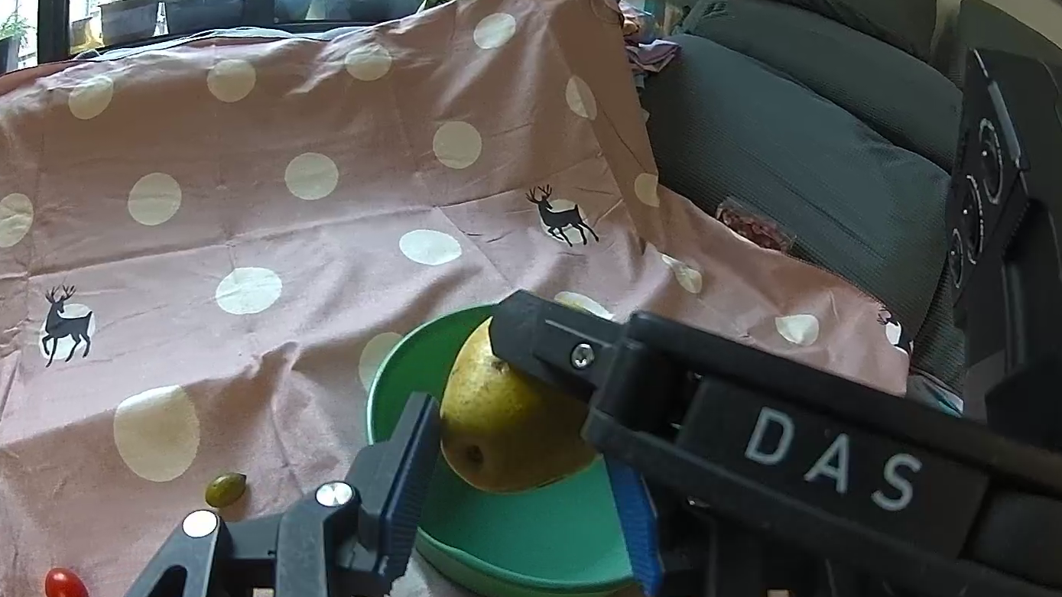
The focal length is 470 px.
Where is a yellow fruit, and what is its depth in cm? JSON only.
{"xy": [508, 428], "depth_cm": 10.8}
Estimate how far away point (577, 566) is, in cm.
24.5
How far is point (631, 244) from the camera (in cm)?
61.6
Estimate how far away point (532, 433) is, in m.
0.108
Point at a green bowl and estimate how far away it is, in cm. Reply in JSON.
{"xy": [550, 545], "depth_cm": 25.6}
